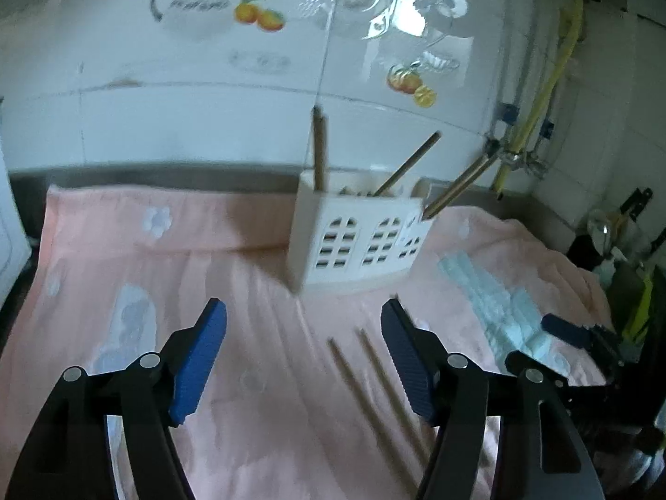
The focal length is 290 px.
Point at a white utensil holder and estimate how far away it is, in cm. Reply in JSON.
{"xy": [351, 243], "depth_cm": 32.5}
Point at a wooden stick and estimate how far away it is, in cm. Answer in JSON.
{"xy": [317, 119], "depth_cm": 20.7}
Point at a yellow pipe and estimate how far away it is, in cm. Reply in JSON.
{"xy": [522, 138], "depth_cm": 46.2}
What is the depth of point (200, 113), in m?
0.335
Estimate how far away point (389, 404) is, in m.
0.242
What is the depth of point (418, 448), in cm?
19.8
